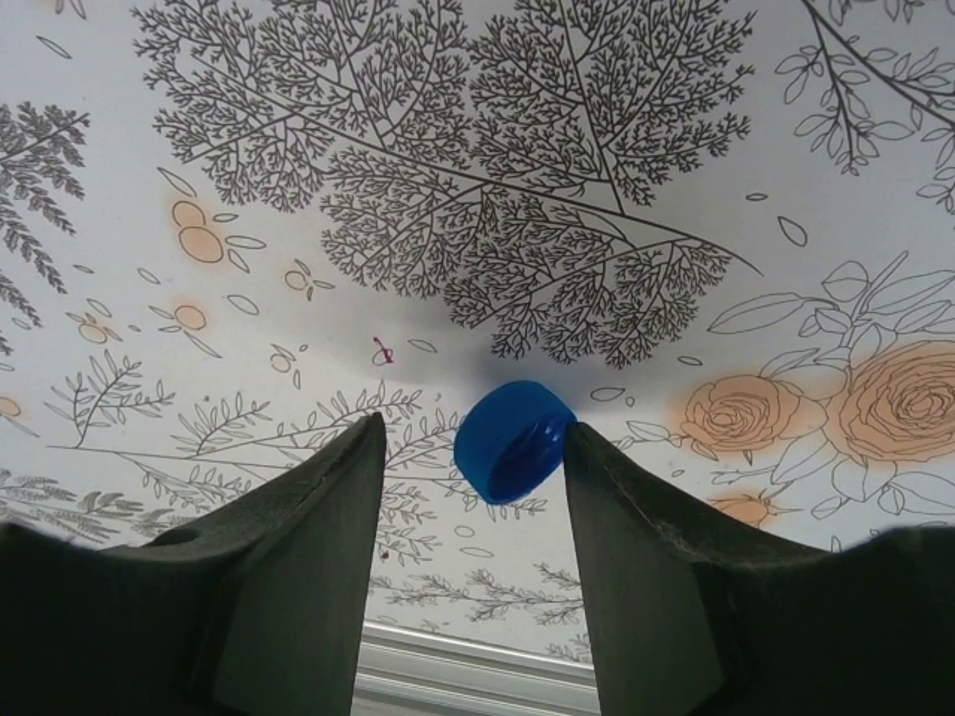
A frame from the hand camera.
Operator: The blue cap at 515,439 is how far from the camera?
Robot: 15 cm
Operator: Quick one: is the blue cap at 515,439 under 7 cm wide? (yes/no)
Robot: Yes
